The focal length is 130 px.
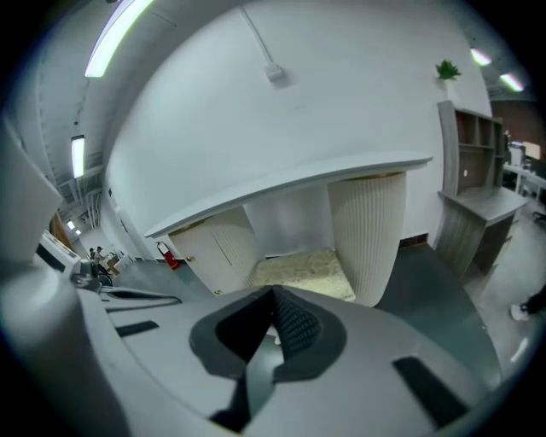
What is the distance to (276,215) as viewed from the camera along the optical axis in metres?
0.91

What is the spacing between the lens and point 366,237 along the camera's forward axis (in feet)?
1.20

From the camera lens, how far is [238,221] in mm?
581

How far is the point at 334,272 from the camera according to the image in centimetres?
39.3

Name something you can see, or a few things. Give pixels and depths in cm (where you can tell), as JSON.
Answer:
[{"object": "small green plant", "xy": [446, 70]}, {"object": "ribbed pedestal", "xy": [372, 230], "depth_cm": 34.2}, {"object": "stool", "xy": [303, 268], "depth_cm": 45.3}, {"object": "dressing table", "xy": [290, 184], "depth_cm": 28.1}]

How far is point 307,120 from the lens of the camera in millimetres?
636

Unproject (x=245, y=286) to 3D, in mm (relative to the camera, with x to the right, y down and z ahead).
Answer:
(-146, 341, 610)

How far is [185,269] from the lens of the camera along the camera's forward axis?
1.58 meters

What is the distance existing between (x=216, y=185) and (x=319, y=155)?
0.80m

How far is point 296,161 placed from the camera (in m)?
0.76

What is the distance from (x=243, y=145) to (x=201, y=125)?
411 millimetres

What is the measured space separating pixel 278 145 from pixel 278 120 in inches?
6.05

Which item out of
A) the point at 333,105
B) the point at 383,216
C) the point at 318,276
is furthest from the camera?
the point at 333,105

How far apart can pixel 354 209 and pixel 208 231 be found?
1.666 ft

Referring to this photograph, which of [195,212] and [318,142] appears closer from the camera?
[195,212]

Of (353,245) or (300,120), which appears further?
(300,120)

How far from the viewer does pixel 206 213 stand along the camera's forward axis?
0.33 meters

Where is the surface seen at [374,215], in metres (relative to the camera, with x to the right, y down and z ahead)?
(0.292, -0.013, 0.320)
